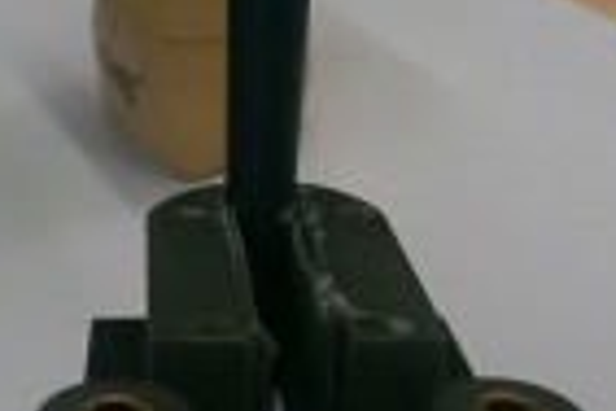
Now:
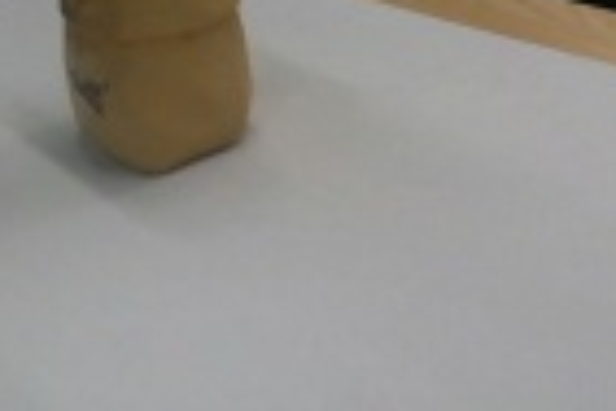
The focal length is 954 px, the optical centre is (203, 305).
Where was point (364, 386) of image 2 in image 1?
out of view
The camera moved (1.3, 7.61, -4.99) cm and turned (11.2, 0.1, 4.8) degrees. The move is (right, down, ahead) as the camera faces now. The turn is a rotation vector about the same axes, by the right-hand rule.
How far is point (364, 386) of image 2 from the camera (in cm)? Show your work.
Same point in image 1: out of view, so can't triangulate
Depth ≈ 27.5 cm
